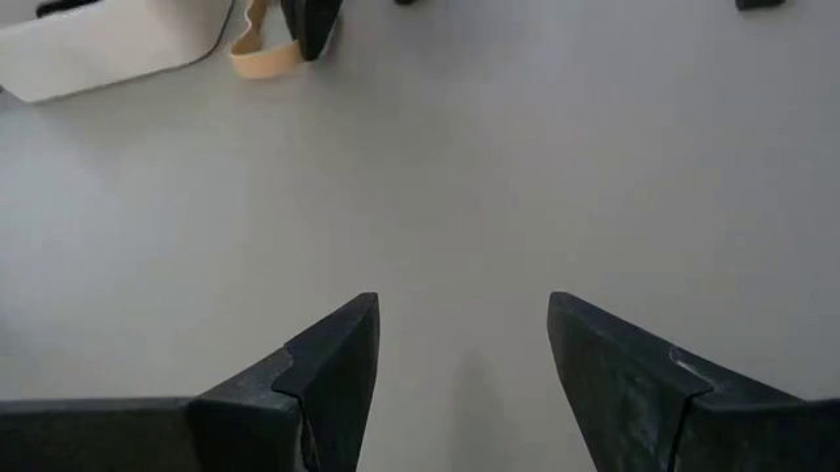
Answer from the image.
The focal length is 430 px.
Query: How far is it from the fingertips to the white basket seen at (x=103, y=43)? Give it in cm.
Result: roughly 35 centimetres
